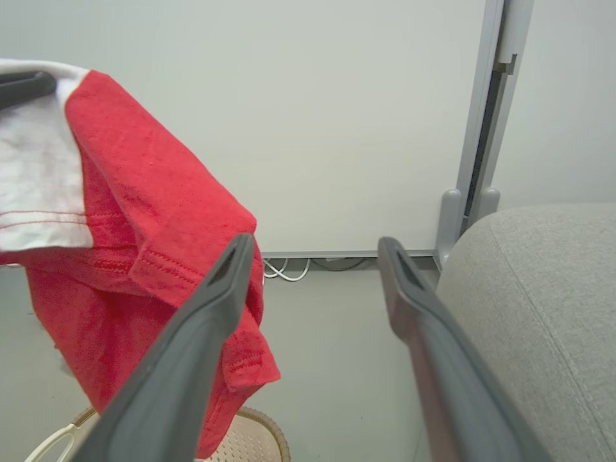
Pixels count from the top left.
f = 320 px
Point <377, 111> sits 60 cm from the camera.
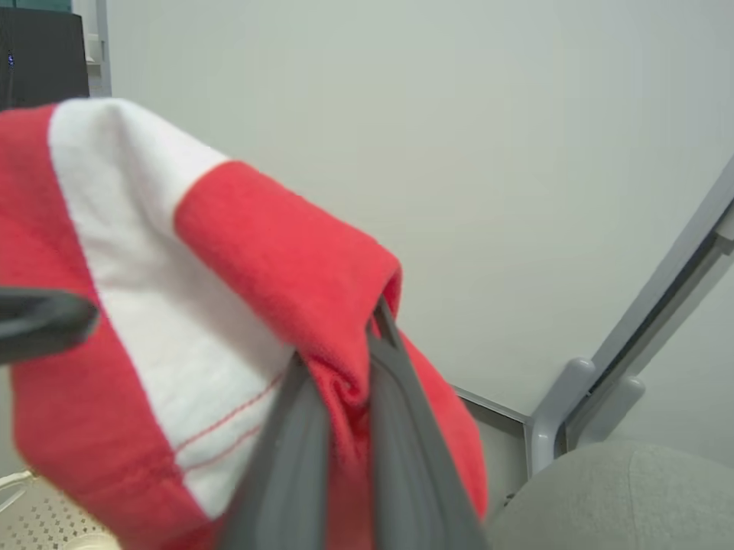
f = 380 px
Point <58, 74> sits 156 cm from the camera.
